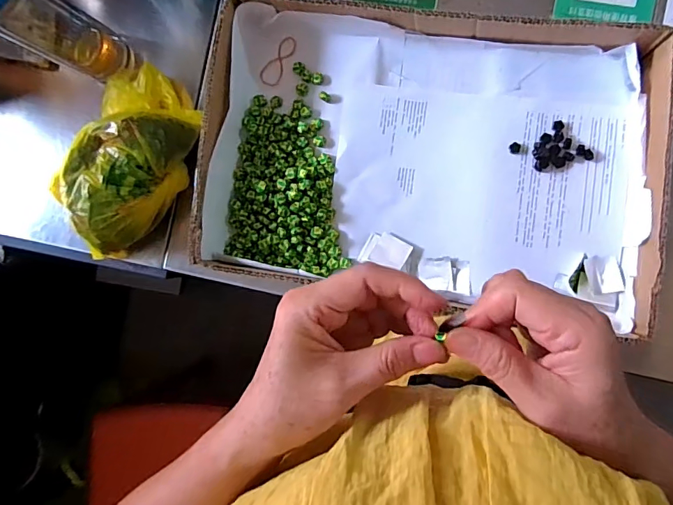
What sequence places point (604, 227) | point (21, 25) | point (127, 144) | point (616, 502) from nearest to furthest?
point (616, 502) < point (604, 227) < point (127, 144) < point (21, 25)

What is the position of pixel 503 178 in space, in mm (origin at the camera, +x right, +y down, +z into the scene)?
(172, -76, 427)

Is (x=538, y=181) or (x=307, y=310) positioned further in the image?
(x=538, y=181)

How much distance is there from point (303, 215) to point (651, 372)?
0.41 m

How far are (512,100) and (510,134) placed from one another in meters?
0.04

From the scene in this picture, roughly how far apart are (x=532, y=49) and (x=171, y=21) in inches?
18.29

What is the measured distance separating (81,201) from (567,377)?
17.76 inches

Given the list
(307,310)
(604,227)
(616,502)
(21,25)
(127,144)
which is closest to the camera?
(616,502)

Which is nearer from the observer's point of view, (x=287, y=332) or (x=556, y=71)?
(x=287, y=332)

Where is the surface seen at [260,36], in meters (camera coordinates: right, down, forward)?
(-0.082, -0.236, 0.471)

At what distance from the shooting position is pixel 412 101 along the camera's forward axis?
0.45 m

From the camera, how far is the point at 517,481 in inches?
7.31

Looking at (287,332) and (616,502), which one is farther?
(287,332)

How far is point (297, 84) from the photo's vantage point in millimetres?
472

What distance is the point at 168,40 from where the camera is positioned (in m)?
0.61

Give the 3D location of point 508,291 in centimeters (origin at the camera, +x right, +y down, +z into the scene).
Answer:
(8.5, 1.9, 21.1)

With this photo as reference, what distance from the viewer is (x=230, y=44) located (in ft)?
1.45

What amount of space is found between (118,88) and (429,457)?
503 millimetres

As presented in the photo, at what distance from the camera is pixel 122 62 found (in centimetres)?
52.5

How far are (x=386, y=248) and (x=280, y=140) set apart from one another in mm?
162

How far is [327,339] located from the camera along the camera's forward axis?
0.23 metres

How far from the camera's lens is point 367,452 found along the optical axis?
21.7 cm

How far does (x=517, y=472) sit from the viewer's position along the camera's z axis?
18.8 centimetres
